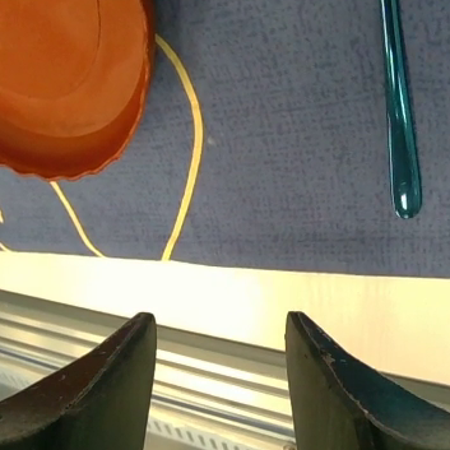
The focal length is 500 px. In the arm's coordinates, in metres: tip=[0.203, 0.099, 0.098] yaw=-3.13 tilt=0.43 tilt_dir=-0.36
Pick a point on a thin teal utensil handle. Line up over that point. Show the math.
Thin teal utensil handle: pixel (406, 181)
Going straight down, the gripper lands at: (304, 172)
Gap right in the image ≈ 0.040 m
Gap up in the image ≈ 0.008 m
Image right, in the arm's axes = (cos(yaw), sin(yaw)) = (cos(-3.13), sin(-3.13)) = (-1.000, -0.012)
Image up, in the arm's axes = (-sin(yaw), cos(yaw)) = (0.012, -1.000)
Move = gap right × image right + gap up × image up = 0.040 × (-1.000, -0.012) + 0.008 × (0.012, -1.000) = (-0.040, -0.008) m
New position = tip + move = (0.203, 0.099) + (-0.040, -0.008) = (0.163, 0.091) m
Length of the move = √((-0.040)² + (-0.008)²) = 0.041 m
Lined up to begin with (within 0.02 m)? 0.041 ≥ 0.02, so no
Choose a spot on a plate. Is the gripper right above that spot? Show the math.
Plate: pixel (21, 41)
Going straight down, the gripper lands at: (304, 172)
Gap right in the image ≈ -0.136 m
Gap up in the image ≈ 0.037 m
Image right, in the arm's axes = (cos(yaw), sin(yaw)) = (cos(-3.13), sin(-3.13)) = (-1.000, -0.012)
Image up, in the arm's axes = (-sin(yaw), cos(yaw)) = (0.012, -1.000)
Move = gap right × image right + gap up × image up = -0.136 × (-1.000, -0.012) + 0.037 × (0.012, -1.000) = (0.136, -0.035) m
New position = tip + move = (0.203, 0.099) + (0.136, -0.035) = (0.339, 0.064) m
Length of the move = √(0.136² + (-0.035)²) = 0.140 m
Lined up (within 0.02 m)? 0.140 ≥ 0.02, so no
